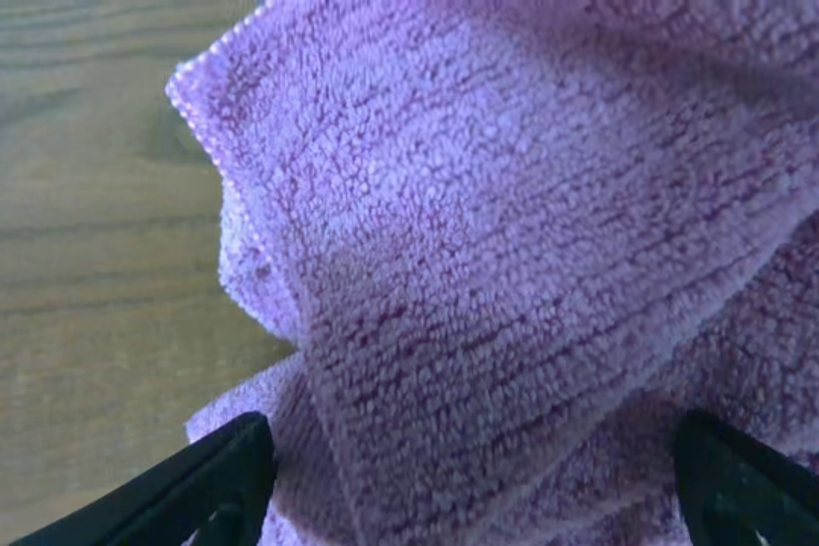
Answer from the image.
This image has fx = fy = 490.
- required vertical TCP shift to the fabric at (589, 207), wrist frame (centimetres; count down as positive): -4.2
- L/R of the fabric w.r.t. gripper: right
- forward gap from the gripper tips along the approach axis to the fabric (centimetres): 2.2
